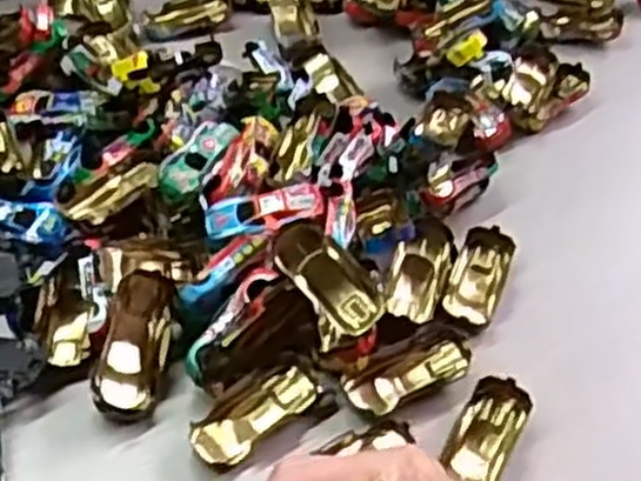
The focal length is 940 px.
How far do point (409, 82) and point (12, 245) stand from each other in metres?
0.270

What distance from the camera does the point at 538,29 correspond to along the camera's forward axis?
0.656 meters

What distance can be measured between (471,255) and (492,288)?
2.4cm

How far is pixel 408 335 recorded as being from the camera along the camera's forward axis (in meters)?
0.467

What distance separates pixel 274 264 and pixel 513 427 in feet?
0.449

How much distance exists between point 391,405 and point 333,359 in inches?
1.43

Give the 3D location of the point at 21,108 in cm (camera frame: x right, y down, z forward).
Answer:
(-18.1, -8.0, 57.3)

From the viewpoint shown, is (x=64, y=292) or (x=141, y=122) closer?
(x=64, y=292)

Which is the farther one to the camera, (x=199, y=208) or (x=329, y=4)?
(x=329, y=4)

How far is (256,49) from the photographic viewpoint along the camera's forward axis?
1.968 feet

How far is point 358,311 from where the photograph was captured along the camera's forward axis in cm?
45.3

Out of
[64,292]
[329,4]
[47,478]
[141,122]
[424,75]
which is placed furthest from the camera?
[329,4]

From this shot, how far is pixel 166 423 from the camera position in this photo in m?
0.444

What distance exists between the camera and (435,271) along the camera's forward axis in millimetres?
493

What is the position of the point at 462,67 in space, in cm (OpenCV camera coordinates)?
(9.1, -11.1, 59.7)

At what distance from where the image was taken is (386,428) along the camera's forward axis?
16.92 inches

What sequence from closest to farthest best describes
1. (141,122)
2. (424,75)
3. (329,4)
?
(141,122) → (424,75) → (329,4)

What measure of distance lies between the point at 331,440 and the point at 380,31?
33.5 centimetres

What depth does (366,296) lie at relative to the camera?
45.4cm

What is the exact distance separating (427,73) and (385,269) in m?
0.194

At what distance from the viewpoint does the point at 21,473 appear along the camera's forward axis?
16.79 inches

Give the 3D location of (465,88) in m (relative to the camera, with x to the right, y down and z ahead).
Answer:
(0.093, -0.098, 0.599)

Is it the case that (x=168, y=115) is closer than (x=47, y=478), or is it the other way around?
(x=47, y=478)
